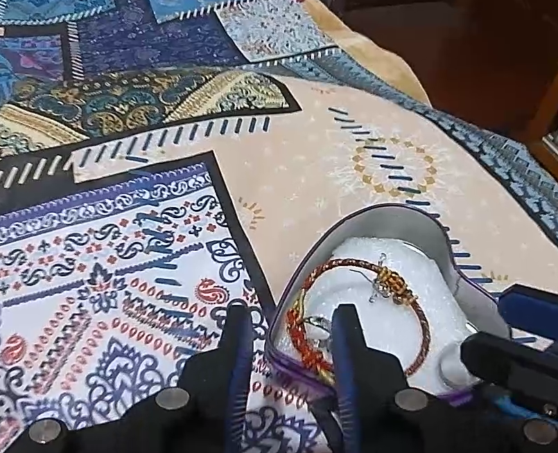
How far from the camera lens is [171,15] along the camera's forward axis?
53.5 cm

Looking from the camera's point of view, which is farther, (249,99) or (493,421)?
(249,99)

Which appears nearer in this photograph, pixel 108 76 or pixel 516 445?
pixel 516 445

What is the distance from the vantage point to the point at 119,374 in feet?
0.589

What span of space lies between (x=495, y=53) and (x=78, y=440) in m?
2.054

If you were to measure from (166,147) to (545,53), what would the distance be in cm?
184.0

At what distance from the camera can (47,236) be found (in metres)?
0.214

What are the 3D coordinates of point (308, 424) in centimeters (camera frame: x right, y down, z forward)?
(1.2, 8.5, 16.9)

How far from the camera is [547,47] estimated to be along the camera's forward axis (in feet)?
4.706

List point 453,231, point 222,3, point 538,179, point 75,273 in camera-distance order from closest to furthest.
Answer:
point 75,273 < point 453,231 < point 538,179 < point 222,3

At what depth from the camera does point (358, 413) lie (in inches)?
3.07

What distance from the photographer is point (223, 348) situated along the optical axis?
0.102 metres

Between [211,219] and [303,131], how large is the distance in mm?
96

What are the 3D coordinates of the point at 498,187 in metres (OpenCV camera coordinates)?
(0.142, -0.025, 0.250)

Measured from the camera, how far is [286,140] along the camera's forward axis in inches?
10.88

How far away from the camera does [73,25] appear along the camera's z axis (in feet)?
1.706

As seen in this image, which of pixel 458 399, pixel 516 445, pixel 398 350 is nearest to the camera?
pixel 516 445

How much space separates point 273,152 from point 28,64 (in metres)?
0.369

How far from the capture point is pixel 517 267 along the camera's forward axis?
0.210 metres

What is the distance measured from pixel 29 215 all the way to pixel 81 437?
0.188m

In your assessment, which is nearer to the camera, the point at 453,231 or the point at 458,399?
the point at 458,399

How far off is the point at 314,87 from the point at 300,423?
0.813 ft

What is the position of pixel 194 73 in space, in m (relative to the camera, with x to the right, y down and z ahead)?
(-0.068, -0.121, 0.319)
